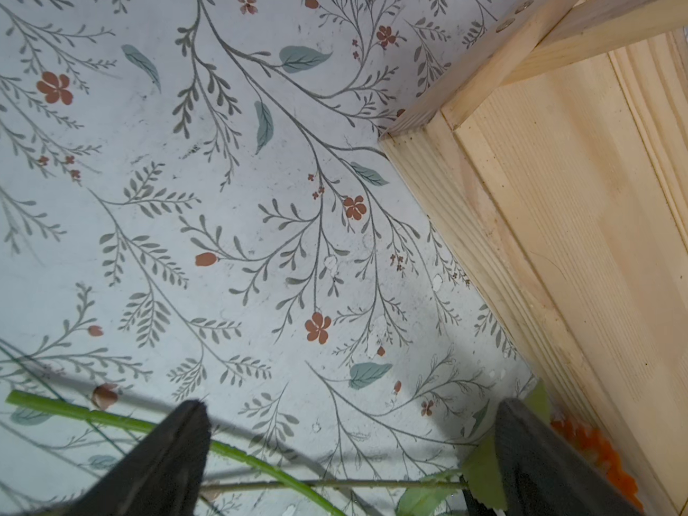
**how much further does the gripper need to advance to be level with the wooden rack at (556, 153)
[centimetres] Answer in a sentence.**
Looking down the gripper's axis, the fingertips are behind the wooden rack at (556, 153) by 21.5 centimetres.

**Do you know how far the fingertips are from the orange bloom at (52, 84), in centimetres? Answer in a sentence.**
The separation between the fingertips and the orange bloom at (52, 84) measures 19.4 centimetres.

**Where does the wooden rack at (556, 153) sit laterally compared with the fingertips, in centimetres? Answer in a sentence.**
Taken left-right from the claw, the wooden rack at (556, 153) is located 15.8 centimetres to the right.

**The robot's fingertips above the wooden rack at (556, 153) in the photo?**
No.

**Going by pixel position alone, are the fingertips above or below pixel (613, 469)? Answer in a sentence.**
The fingertips appear above pixel (613, 469) in the camera image.

